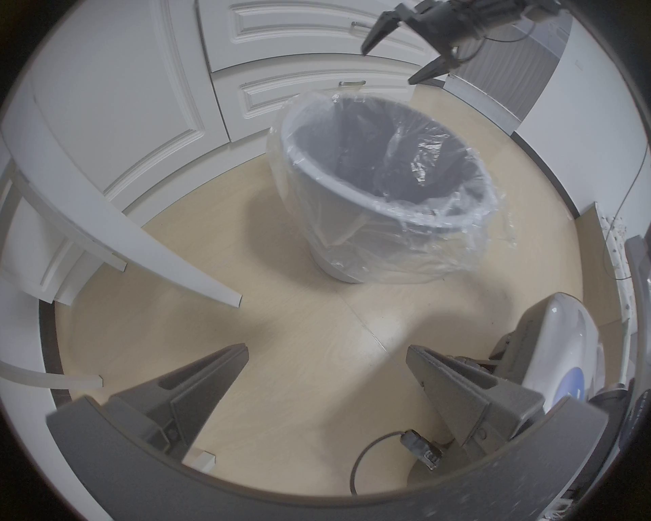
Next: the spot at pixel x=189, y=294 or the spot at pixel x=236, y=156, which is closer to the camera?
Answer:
The spot at pixel x=189, y=294.
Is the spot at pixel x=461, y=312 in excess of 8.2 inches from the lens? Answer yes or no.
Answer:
Yes.
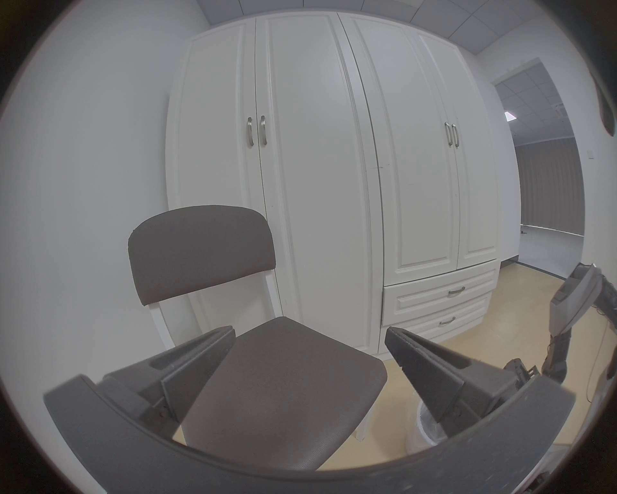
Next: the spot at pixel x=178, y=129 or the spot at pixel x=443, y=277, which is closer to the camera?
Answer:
The spot at pixel x=178, y=129.
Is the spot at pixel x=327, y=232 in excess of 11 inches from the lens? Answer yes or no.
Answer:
Yes.
